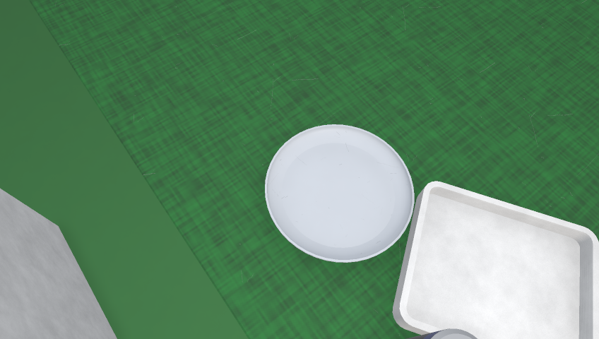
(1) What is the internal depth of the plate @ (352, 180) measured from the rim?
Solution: 14 millimeters
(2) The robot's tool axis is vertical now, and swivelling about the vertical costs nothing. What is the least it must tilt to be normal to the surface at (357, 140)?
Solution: 23°
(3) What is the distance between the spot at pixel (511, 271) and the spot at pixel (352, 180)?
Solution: 210 millimeters
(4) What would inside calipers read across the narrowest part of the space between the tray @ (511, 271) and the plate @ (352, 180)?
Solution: 5 millimeters
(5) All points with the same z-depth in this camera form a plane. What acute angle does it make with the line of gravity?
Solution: 63°
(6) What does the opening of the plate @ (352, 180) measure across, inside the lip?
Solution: 176 millimeters
